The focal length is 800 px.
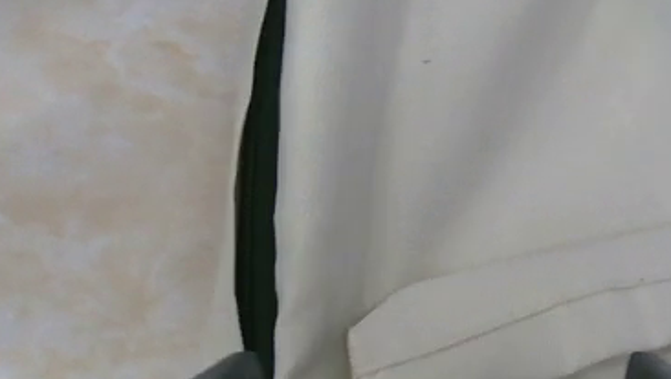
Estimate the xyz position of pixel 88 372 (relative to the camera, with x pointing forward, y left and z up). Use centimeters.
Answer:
(32.5, 9.5, -7.3)

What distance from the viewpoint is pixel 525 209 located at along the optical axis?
252mm

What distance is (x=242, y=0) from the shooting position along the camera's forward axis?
0.417 meters

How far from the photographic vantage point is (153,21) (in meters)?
0.409

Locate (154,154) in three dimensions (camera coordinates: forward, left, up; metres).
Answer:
(0.373, 0.078, 0.015)

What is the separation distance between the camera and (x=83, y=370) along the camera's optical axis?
32.5cm

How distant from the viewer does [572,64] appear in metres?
0.279

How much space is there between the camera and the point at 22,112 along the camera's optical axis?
0.382 m

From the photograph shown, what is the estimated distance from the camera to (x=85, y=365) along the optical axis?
326 mm

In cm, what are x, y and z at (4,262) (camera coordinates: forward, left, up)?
(34.7, 13.3, -3.1)

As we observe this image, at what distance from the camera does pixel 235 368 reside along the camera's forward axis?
5.29 inches

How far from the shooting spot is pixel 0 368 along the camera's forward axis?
325mm
